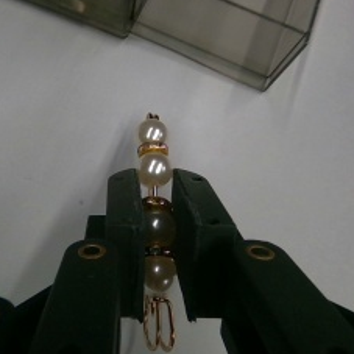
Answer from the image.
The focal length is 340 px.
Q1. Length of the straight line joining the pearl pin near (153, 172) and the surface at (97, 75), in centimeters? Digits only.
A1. 6.8

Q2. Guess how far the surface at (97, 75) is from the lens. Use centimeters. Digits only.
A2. 14.2

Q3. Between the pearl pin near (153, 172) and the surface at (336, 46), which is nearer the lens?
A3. pearl pin near (153, 172)

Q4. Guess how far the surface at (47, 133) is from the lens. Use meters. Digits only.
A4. 0.130

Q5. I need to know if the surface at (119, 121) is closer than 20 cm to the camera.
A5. yes

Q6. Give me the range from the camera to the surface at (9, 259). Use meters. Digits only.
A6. 0.114

